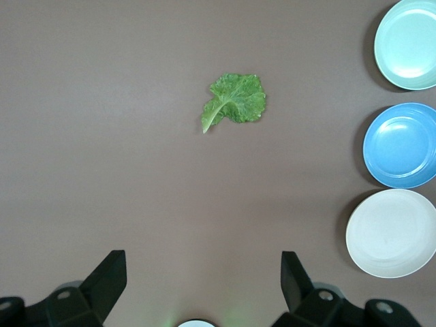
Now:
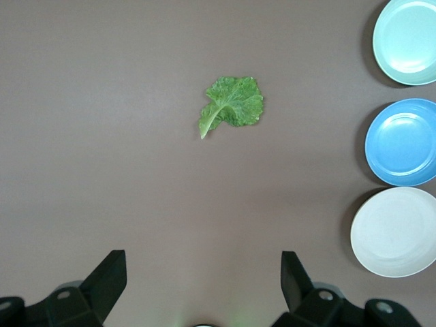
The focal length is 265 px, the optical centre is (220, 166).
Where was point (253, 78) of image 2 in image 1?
[256, 75]
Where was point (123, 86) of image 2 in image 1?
[128, 78]
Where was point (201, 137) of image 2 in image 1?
[203, 132]
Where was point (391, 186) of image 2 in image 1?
[387, 187]
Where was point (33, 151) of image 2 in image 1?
[35, 138]
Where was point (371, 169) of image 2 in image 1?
[368, 170]
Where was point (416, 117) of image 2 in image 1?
[413, 121]
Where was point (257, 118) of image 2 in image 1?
[258, 115]
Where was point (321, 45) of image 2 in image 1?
[324, 47]
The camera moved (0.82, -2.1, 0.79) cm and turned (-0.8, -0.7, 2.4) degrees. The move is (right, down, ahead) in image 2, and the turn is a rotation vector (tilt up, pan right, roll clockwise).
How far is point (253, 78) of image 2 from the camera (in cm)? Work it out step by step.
Match in image 1: (256, 75)
Lens distortion: small
Corrected for the turn = (256, 75) rotated by (0.8, 0.7, -2.4) degrees = (256, 69)
Disparity in y = 69 - 78 = -9 px, too small to triangulate
Estimated depth ≈ 58.9 cm
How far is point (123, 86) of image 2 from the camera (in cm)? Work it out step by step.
Match in image 1: (128, 78)
Lens distortion: small
Corrected for the turn = (128, 78) rotated by (0.8, 0.7, -2.4) degrees = (128, 78)
Disparity in y = 78 - 86 = -8 px, too small to triangulate
Estimated depth ≈ 60.5 cm
